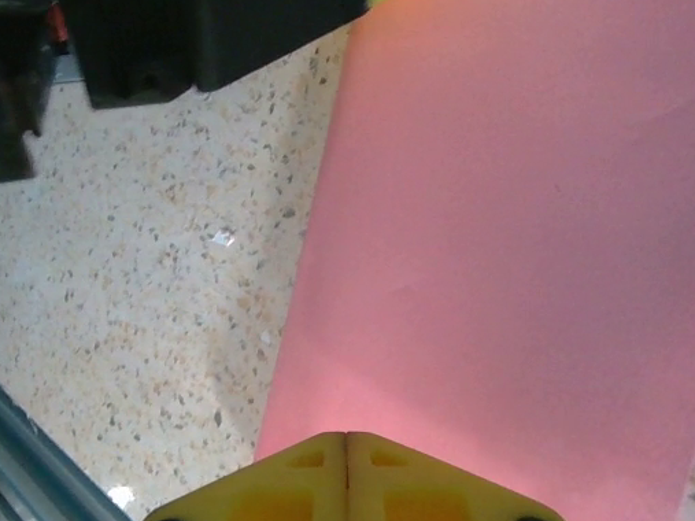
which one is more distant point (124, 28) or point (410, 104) point (410, 104)
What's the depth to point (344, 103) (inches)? 5.6 inches
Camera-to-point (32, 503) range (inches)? 10.1 inches
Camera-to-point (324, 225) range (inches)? 5.8 inches
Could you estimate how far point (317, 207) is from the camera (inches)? 5.9 inches
